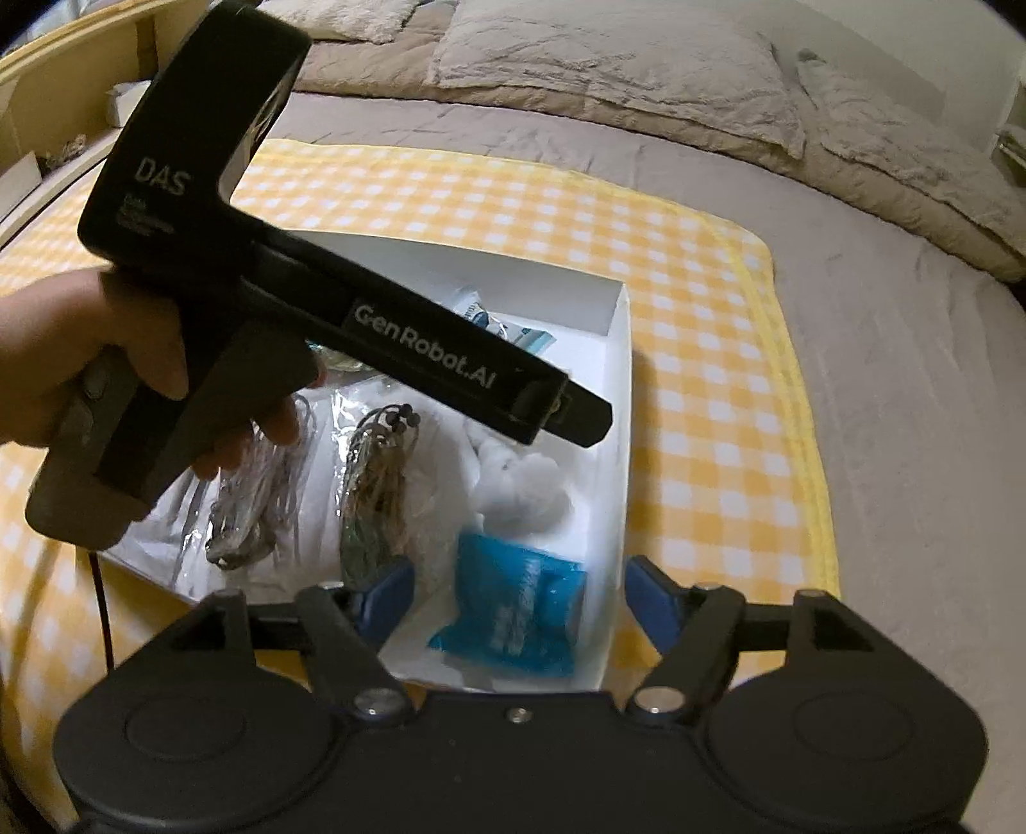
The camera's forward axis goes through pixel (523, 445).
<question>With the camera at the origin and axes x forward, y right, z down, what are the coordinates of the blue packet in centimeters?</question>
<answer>(21.2, -0.3, 7.1)</answer>
